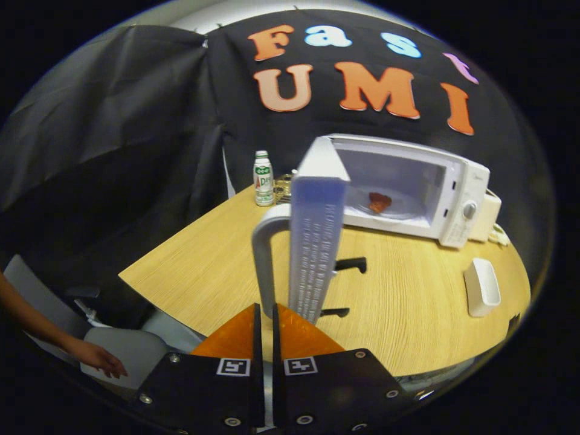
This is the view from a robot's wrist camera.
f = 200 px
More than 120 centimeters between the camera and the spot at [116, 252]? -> no
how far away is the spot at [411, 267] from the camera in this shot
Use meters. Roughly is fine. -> I'd estimate 0.35 meters.
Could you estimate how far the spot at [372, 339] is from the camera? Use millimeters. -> It's about 213 millimeters away.
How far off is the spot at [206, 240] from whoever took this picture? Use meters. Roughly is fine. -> 0.47 meters from the camera.
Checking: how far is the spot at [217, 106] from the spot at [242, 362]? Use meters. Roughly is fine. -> I get 1.14 meters.
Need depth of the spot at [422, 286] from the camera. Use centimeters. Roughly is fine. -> Around 29 centimeters.
